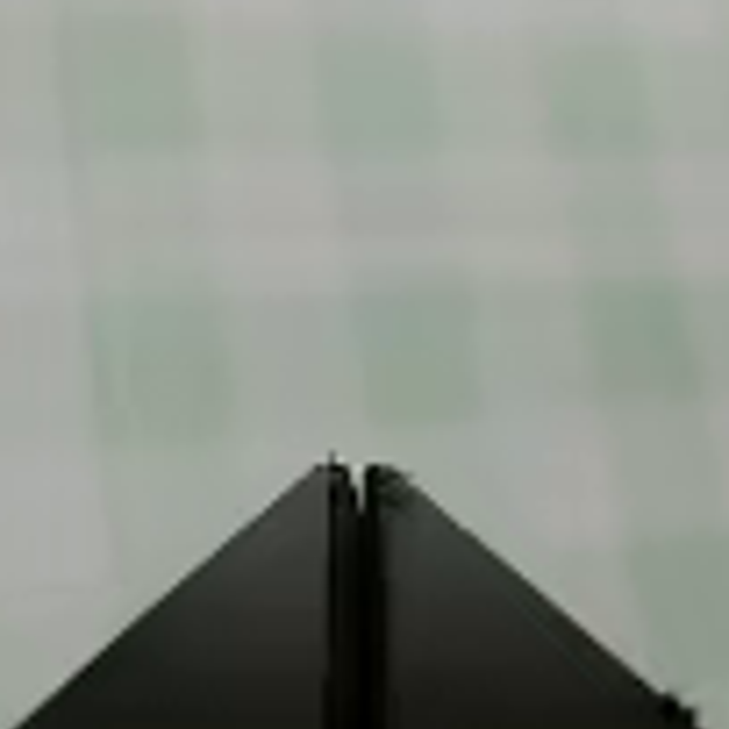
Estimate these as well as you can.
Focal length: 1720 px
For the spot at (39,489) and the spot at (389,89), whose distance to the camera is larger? spot at (389,89)
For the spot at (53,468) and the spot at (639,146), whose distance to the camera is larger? spot at (639,146)
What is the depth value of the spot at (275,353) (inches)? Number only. 19.0
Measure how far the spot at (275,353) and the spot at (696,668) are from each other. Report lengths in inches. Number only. 6.2
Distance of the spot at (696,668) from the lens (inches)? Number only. 20.2
